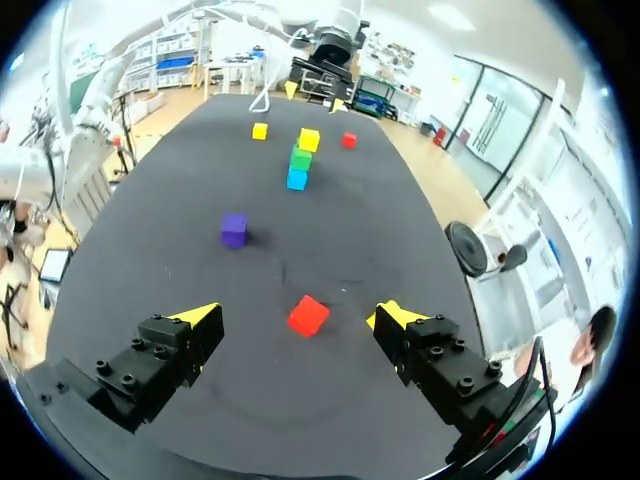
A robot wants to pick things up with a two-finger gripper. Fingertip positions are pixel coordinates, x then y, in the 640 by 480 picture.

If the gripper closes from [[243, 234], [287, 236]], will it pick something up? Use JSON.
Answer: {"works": false, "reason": "finger_hits_object"}

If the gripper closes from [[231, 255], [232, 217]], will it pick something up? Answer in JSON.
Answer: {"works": true}

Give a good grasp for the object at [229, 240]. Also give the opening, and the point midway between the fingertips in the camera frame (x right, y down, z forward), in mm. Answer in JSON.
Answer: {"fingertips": [[217, 233], [254, 236]], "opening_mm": 50, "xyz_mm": [-93, 3, 268]}

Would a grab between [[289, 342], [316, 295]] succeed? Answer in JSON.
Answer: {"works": true}

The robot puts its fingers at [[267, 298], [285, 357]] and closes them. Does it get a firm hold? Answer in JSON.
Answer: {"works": false, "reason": "slips"}

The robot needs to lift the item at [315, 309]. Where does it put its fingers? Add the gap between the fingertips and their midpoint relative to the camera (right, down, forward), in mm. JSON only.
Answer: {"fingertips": [[286, 306], [325, 332]], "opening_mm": 52, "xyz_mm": [0, 96, 218]}

